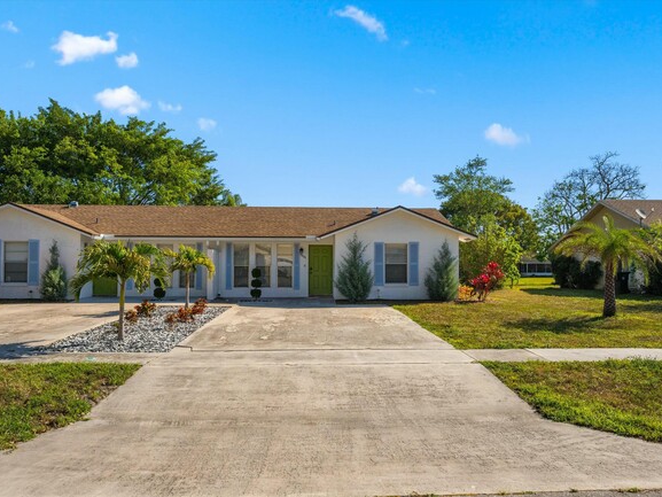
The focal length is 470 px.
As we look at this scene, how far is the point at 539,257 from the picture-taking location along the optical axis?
148ft

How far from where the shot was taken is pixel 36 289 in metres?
18.8

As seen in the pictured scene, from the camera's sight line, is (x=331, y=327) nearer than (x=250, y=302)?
Yes

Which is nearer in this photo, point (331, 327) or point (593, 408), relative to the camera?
point (593, 408)

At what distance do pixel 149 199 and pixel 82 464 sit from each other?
31.3m

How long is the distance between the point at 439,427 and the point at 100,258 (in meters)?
7.72

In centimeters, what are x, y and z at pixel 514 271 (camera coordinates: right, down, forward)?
(1030, 129, 2663)

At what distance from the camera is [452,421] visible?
5.68m

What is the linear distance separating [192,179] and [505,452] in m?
34.8

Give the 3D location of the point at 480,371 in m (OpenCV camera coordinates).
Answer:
(2.46, 2.03, 7.82)

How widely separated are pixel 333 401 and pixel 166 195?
2960 centimetres

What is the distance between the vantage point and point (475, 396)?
6613 millimetres

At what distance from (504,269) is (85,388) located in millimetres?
22589

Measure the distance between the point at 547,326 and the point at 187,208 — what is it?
17.5 meters

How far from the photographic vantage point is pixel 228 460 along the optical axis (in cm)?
456

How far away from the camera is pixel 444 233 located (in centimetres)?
1927

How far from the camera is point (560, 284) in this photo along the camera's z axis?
28986 millimetres

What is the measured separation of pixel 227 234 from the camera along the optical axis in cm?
1978

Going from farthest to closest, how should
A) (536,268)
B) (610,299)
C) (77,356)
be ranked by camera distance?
(536,268)
(610,299)
(77,356)

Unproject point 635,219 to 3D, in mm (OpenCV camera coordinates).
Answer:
(15292, -1443, 23938)

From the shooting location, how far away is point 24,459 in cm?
454

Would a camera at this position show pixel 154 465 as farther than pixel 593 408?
No

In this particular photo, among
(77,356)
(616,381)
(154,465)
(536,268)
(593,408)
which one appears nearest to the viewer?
(154,465)
